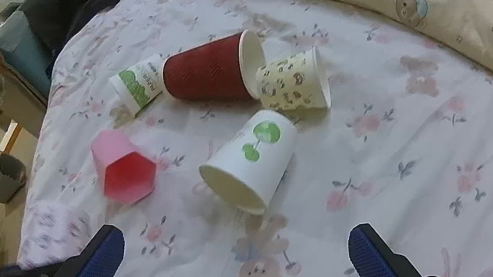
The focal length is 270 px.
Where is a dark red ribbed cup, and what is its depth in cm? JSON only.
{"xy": [220, 69], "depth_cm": 29.8}
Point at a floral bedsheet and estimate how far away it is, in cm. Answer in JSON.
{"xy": [455, 181], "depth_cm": 19.3}
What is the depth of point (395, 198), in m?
0.215
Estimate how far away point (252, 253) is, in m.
0.239
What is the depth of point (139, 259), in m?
0.271
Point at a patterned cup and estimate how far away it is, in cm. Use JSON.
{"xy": [292, 82], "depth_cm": 27.1}
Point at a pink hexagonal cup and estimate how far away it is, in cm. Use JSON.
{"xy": [127, 175], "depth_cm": 28.5}
